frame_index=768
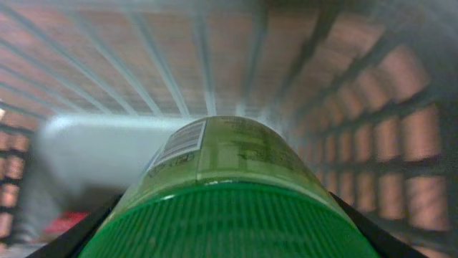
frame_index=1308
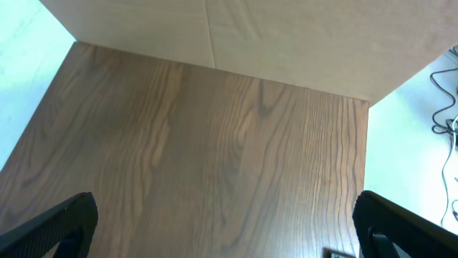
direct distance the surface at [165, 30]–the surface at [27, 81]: 357 millimeters
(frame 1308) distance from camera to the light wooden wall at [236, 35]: 467 millimeters
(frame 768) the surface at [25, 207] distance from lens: 286 millimeters
